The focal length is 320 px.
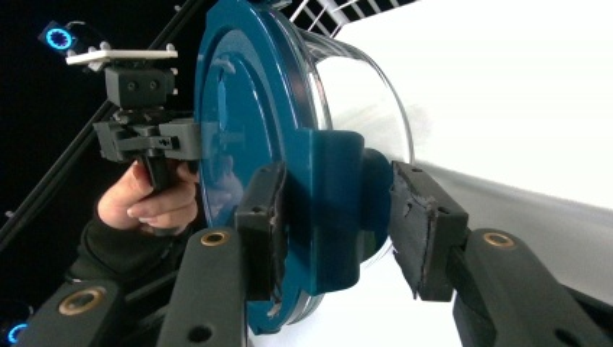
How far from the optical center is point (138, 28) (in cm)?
97.9

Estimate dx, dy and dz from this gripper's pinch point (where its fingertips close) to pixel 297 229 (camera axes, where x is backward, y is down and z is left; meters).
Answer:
(0.016, 0.011, 0.012)

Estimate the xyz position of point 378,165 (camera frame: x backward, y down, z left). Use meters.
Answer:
(-0.107, -0.003, -0.024)

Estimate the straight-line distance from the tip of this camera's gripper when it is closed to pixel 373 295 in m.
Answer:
0.294

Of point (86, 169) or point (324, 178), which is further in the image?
point (86, 169)

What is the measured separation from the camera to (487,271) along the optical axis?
59 mm

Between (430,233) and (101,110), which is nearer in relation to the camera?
(430,233)

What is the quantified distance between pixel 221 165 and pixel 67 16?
102.6cm

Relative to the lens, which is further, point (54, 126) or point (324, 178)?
point (54, 126)

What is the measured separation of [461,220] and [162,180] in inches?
9.46

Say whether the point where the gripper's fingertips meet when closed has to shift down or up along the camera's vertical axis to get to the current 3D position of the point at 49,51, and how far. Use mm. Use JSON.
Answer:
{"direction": "up", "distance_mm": 358}

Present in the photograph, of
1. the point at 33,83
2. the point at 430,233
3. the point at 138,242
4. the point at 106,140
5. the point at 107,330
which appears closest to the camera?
the point at 107,330

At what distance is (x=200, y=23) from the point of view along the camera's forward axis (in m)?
1.039

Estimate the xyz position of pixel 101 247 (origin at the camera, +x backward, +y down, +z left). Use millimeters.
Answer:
(-314, 75, 205)

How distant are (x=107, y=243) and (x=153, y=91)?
0.529 ft

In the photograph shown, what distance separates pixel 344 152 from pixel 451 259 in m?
0.039

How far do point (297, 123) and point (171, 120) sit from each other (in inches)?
7.94

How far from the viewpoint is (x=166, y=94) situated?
29.5cm

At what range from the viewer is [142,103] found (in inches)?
10.54

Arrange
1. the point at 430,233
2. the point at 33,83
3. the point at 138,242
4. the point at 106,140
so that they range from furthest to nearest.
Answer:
the point at 33,83, the point at 138,242, the point at 106,140, the point at 430,233

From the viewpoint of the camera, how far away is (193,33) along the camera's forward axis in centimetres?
103.6

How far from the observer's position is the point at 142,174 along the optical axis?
248 millimetres

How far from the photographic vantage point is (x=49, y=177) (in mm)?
975

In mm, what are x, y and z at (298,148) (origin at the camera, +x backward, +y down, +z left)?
(-94, -7, 2)

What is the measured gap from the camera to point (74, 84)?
0.949m

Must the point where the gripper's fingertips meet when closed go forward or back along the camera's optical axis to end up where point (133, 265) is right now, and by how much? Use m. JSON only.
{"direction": "forward", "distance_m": 0.211}

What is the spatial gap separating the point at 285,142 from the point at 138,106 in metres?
0.219
